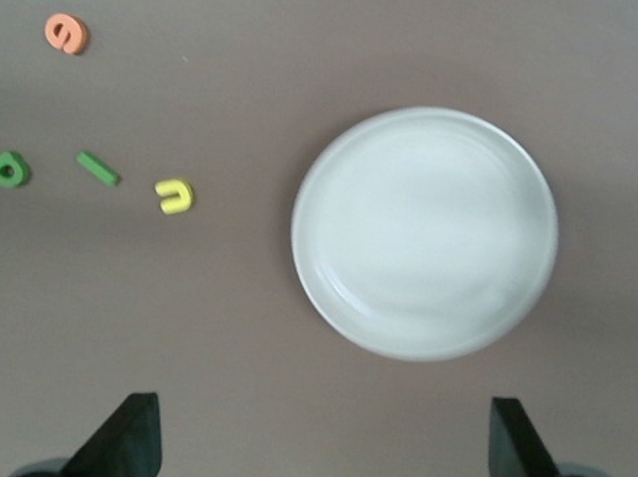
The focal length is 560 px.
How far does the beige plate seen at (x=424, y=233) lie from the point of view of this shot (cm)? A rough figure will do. 43 cm
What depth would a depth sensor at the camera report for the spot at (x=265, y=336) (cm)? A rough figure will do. 48 cm
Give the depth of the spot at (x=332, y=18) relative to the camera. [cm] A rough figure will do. 39 cm
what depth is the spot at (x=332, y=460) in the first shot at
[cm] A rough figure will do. 51 cm
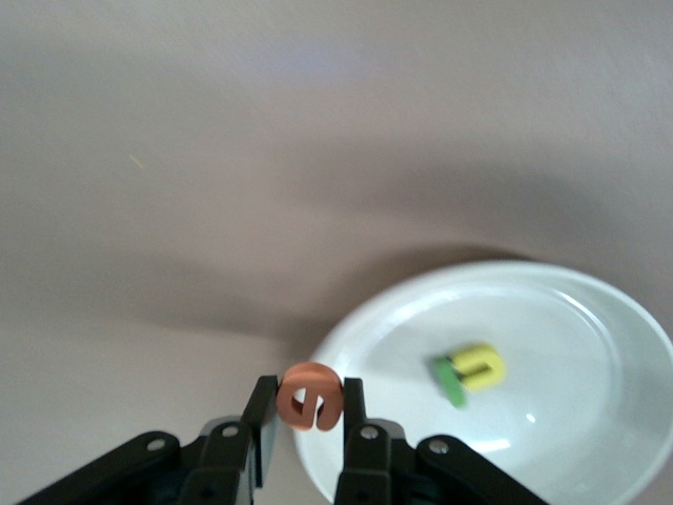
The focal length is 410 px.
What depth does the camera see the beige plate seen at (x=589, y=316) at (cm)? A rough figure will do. 20 cm
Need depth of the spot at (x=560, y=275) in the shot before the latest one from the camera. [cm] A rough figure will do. 44 cm
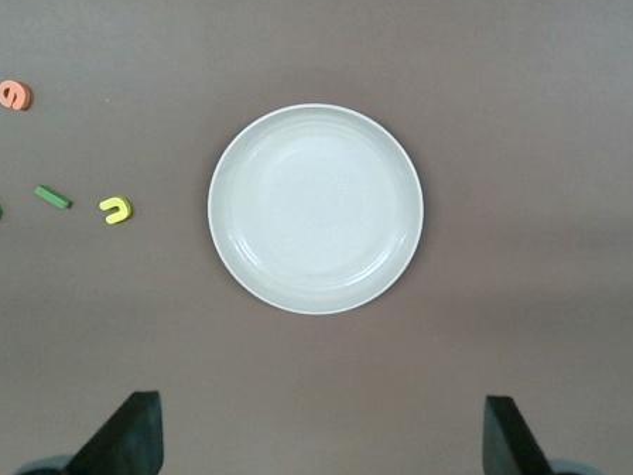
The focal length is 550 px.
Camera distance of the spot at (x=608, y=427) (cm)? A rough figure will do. 56 cm
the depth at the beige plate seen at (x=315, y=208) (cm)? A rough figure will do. 53 cm
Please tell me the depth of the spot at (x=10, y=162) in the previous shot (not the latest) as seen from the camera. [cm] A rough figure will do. 19 cm
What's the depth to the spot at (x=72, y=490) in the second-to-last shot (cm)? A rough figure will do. 9 cm
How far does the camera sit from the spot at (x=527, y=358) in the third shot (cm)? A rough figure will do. 55 cm
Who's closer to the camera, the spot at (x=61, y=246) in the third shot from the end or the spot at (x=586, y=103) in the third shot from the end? The spot at (x=586, y=103) in the third shot from the end
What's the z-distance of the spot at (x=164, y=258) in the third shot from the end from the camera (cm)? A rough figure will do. 46 cm
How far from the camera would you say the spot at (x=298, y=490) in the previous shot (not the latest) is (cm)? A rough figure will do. 27 cm
